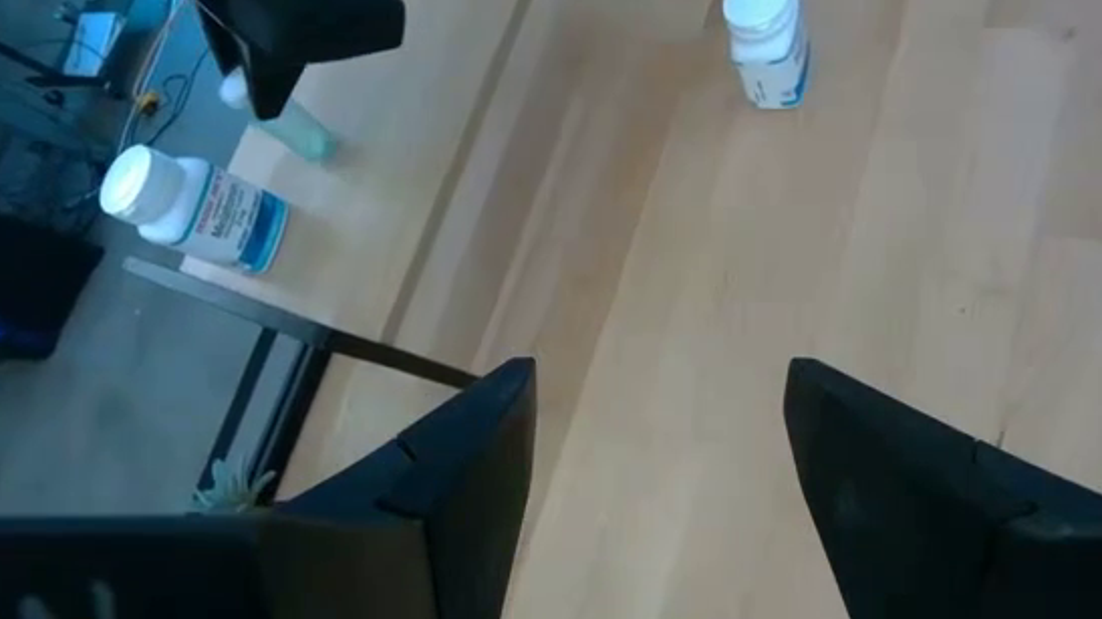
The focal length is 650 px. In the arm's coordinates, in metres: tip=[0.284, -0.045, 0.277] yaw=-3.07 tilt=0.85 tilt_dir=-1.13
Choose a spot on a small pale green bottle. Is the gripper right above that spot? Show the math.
Small pale green bottle: pixel (297, 128)
Where the gripper would land: (823, 522)
Offset right in the picture ≈ -0.258 m
Offset up in the picture ≈ 0.219 m
Picture right, in the arm's axes = (cos(yaw), sin(yaw)) = (cos(-3.07), sin(-3.07)) = (-0.997, -0.072)
Picture up, in the arm's axes = (-sin(yaw), cos(yaw)) = (0.072, -0.997)
Move = offset right × picture right + offset up × picture up = -0.258 × (-0.997, -0.072) + 0.219 × (0.072, -0.997) = (0.273, -0.200) m
Target = tip + move = (0.284, -0.045) + (0.273, -0.200) = (0.557, -0.245) m
Distance to move = √(0.273² + (-0.200)²) = 0.338 m
Lined up (within 0.02 m)? 0.338 ≥ 0.02, so no
